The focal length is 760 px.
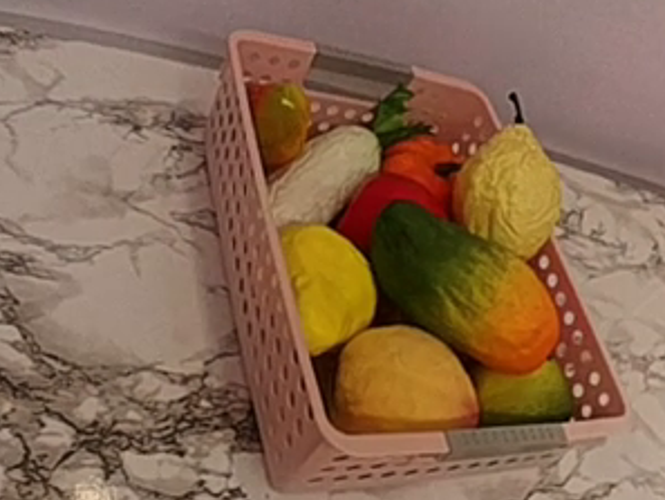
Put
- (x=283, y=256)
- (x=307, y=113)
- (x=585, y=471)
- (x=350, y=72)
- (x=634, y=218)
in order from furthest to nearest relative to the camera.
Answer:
(x=634, y=218)
(x=350, y=72)
(x=585, y=471)
(x=307, y=113)
(x=283, y=256)

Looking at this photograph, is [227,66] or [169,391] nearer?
[169,391]

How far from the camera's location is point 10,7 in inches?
21.46

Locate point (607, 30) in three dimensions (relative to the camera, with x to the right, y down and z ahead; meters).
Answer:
(0.248, -0.208, 0.649)

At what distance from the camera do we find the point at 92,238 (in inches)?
17.26

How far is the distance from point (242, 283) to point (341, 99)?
177 millimetres

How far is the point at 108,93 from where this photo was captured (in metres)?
0.519

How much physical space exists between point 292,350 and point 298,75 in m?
0.232

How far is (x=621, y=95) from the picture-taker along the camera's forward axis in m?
0.716

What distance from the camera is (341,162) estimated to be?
0.488 meters

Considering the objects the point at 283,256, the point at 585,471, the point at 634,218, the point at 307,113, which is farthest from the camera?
the point at 634,218

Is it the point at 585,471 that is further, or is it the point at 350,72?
the point at 350,72

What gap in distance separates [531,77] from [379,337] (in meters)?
0.395

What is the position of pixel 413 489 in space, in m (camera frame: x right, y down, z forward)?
(0.045, 0.138, 0.420)

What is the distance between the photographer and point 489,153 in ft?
1.515

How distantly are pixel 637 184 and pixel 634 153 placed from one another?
36mm

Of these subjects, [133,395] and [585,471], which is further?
[585,471]

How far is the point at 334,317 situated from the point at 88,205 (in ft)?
0.580

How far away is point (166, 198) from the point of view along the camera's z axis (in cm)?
48.2

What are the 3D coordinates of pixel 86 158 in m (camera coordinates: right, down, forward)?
(-0.160, -0.060, 0.473)

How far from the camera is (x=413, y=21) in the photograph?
24.50 inches

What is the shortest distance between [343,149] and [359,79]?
68 mm

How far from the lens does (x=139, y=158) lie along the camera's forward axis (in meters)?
0.495
